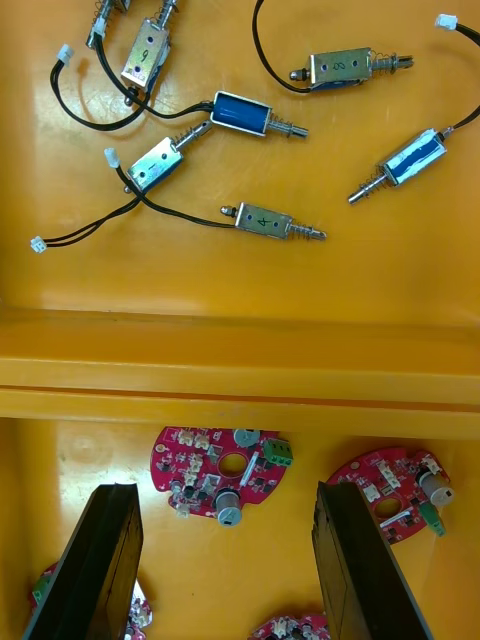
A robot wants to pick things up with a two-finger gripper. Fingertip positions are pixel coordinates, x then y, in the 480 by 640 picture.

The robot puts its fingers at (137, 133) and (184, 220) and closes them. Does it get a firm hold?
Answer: Yes

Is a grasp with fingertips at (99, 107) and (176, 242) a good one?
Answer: Yes

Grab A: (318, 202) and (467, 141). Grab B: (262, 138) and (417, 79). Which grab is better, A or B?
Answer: A

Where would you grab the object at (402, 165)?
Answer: [[373, 142], [407, 199]]

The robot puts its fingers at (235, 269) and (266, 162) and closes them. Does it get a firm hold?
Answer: Yes

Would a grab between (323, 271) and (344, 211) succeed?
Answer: No

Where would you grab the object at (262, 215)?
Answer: [[271, 256], [290, 195]]

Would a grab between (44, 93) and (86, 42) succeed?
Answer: No

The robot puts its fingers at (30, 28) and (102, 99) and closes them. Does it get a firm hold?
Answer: Yes

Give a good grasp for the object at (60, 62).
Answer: [[49, 47], [83, 84]]

